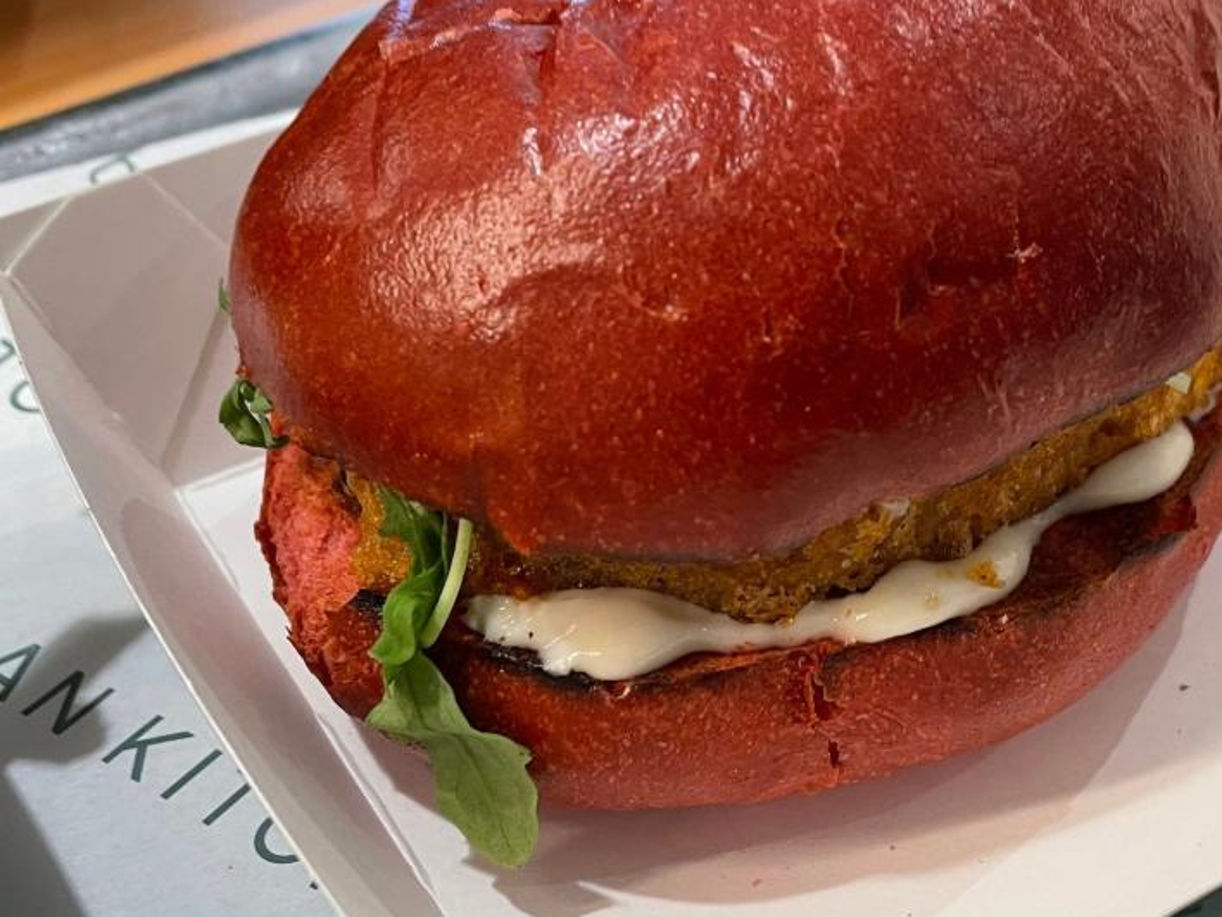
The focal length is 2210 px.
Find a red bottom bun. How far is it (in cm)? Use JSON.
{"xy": [810, 683], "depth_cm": 22.7}
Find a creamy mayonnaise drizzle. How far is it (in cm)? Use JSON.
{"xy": [848, 620], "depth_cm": 22.8}
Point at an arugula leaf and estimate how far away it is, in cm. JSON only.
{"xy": [430, 698], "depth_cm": 22.4}
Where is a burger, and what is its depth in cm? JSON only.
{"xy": [774, 311], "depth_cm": 20.5}
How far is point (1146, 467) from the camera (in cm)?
24.5
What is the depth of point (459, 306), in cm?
20.6
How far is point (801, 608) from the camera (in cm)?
22.9
